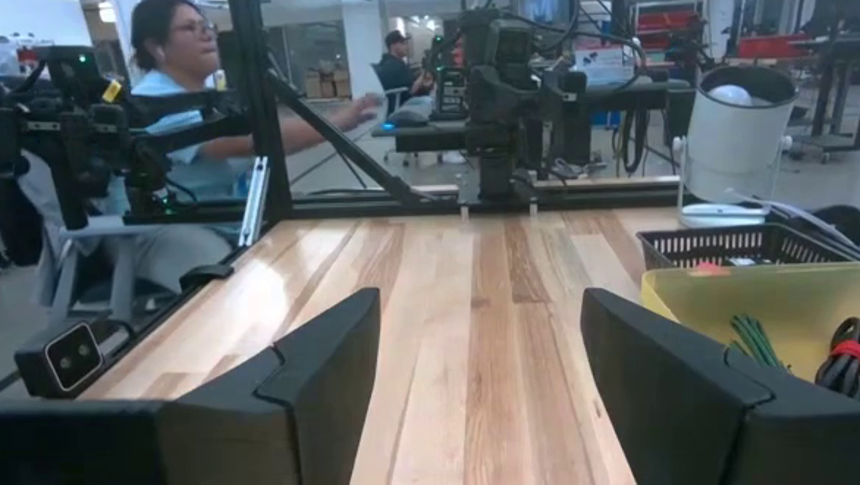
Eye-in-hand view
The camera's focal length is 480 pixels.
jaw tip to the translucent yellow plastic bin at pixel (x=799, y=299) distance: 40.6 centimetres
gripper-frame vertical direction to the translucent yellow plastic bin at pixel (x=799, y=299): down
